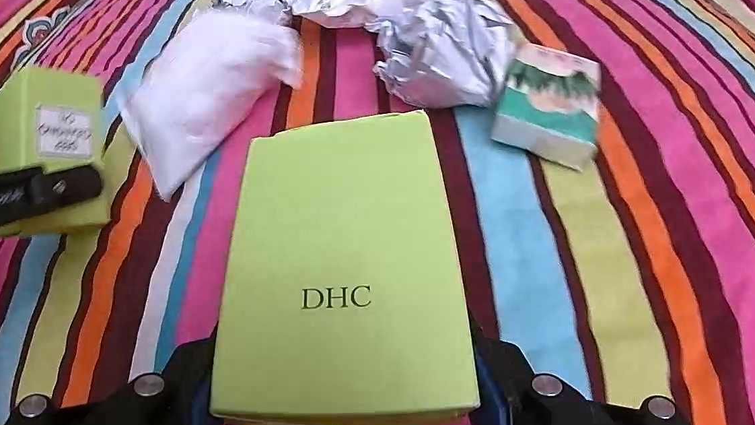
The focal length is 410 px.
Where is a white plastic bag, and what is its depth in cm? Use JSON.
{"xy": [214, 86], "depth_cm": 22.1}
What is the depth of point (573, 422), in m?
0.060
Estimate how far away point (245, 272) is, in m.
0.095
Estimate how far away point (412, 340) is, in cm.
8.1
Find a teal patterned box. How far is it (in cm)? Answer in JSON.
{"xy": [548, 106], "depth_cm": 18.3}
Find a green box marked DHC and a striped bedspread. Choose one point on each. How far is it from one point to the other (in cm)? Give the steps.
Green box marked DHC: at (342, 281), depth ≈ 9.0 cm
Striped bedspread: at (644, 174), depth ≈ 17.5 cm
Gap across the image ≈ 16.0 cm
Depth gap = 17.5 - 9.0 = 8.5 cm
Distance = √(gap across the image² + depth gap²) = √(16.0² + 8.5²) = 18.1 cm
